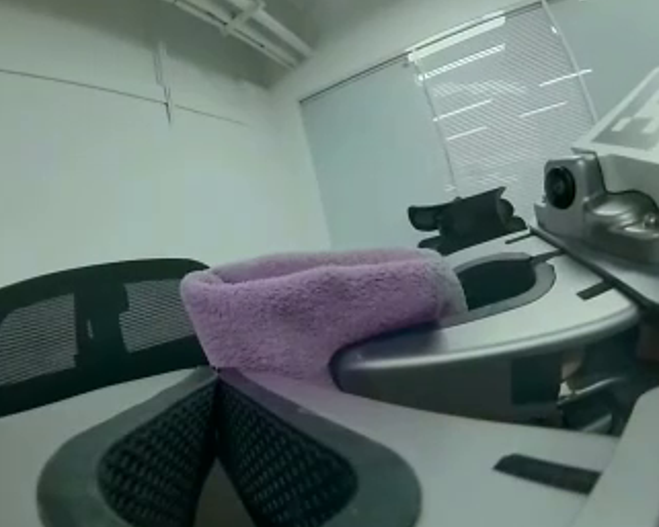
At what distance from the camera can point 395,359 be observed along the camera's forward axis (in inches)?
4.10

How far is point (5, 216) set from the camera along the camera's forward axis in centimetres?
74.0

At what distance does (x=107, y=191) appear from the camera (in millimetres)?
1178

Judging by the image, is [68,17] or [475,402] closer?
[475,402]

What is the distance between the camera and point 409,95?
7.628 feet

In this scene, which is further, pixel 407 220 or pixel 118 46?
pixel 407 220

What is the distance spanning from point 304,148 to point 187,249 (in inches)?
62.89

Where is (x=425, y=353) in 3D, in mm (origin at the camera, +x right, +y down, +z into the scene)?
(31, 28, 102)

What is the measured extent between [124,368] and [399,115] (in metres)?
2.588

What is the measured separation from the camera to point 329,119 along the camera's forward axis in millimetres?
2623

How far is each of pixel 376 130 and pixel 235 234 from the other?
1.458 m

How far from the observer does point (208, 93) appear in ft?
6.393

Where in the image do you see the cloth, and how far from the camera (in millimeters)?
(321, 300), 109 millimeters

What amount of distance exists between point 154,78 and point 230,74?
902 millimetres

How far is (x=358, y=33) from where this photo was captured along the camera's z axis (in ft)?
7.622

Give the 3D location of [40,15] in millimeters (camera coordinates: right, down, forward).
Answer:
(-1377, -1290, 798)

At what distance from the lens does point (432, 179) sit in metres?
2.405

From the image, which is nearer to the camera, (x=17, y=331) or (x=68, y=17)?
(x=17, y=331)
